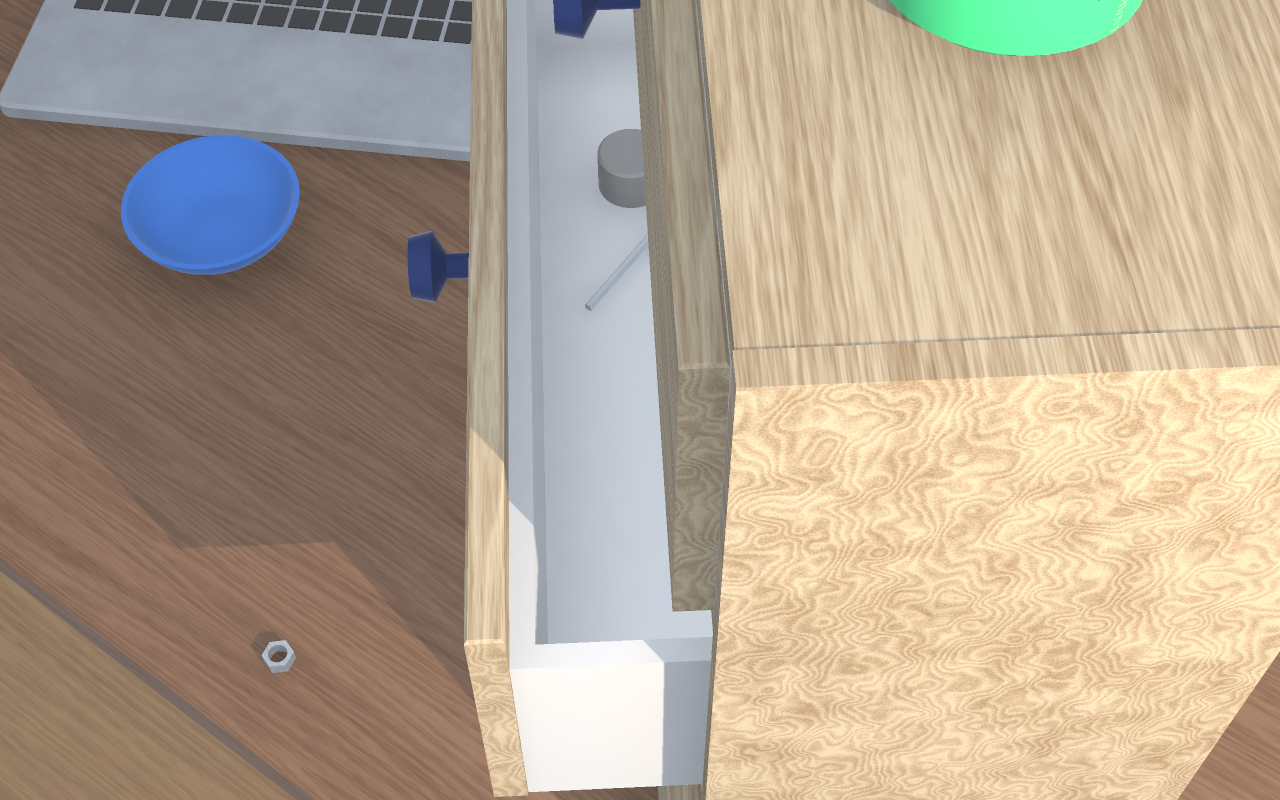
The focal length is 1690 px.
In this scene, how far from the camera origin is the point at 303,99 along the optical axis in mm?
980

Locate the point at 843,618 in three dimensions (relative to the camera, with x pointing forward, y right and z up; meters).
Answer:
(0.463, 0.056, -0.060)

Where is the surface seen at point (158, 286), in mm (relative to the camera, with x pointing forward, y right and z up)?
(918, -261, 62)

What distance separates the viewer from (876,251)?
0.392 meters

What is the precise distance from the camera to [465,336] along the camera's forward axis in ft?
2.944

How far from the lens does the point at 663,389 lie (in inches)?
19.15

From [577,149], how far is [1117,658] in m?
0.377

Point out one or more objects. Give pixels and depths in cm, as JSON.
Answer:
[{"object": "nut", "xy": [273, 650], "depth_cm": 79.0}]

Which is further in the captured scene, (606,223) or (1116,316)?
(606,223)

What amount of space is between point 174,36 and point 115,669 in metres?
0.948

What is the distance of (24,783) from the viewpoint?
5.573ft

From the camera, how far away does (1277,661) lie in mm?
788

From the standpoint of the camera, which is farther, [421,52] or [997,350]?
[421,52]

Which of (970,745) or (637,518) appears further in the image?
(637,518)

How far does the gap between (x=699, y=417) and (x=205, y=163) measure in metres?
0.614

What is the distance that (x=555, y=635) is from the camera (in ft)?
2.076

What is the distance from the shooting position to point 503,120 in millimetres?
622

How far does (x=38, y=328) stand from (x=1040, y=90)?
0.640 m
